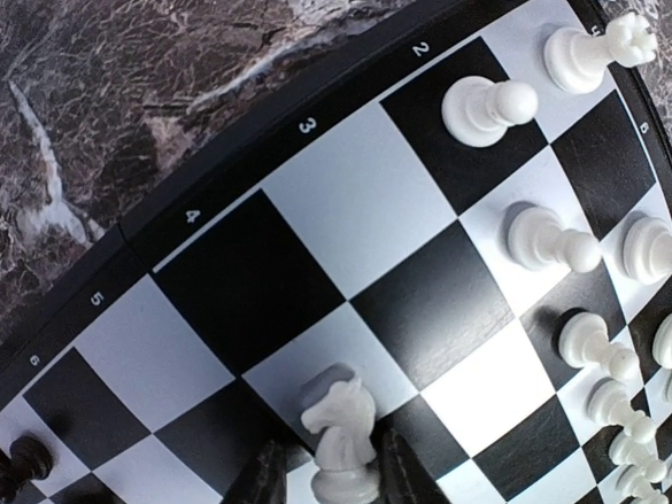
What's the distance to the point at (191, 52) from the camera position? 90 mm
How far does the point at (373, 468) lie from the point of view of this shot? 85 mm
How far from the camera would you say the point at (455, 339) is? 93 mm
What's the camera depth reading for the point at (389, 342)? 91 mm
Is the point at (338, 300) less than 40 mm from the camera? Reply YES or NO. NO
